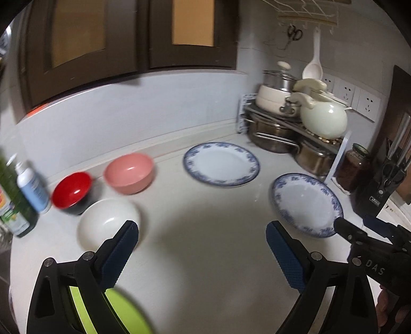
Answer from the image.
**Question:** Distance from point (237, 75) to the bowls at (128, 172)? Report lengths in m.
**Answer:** In the real scene, the bowls at (128, 172) and point (237, 75) are separated by 0.466 m, point to point.

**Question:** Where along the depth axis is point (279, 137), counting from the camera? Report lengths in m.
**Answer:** The camera sees point (279, 137) at a depth of 0.478 m.

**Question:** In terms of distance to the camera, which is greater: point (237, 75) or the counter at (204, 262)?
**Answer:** Comparing the counter at (204, 262) and point (237, 75), the more distant object is point (237, 75).

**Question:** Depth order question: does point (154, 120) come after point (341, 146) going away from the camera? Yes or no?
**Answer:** yes

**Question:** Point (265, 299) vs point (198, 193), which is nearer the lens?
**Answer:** When point (265, 299) and point (198, 193) are compared by distance to the camera, the closer is point (265, 299).

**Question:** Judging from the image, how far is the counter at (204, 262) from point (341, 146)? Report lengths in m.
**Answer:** Measured in 3D, the distance from the counter at (204, 262) to point (341, 146) is 0.412 m.

